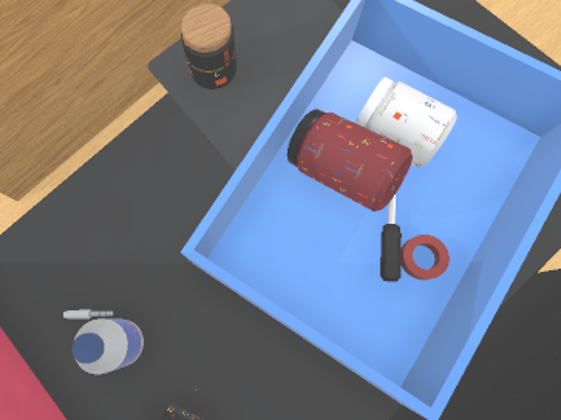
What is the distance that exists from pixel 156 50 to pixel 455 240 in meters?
0.914

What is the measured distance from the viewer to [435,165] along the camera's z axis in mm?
692

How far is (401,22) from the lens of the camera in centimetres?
64.1

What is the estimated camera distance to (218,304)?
0.643 m

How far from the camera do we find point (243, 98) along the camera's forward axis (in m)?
0.705

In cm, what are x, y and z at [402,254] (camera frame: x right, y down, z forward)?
(14.8, 5.4, 65.0)

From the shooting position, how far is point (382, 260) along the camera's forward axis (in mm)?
647

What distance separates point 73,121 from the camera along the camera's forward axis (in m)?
1.208

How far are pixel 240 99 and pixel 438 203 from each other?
0.299 meters

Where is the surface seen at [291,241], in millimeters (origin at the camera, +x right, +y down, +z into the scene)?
(12, 41, 661)

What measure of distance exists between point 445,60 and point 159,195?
1.348 ft

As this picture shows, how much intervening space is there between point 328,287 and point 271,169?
17.3cm

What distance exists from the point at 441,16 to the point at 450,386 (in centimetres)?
40.9

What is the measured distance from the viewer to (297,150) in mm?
621

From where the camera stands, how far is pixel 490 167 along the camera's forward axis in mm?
694

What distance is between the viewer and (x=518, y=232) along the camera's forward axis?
577mm

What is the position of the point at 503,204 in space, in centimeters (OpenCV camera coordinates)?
(27.9, -0.8, 68.3)
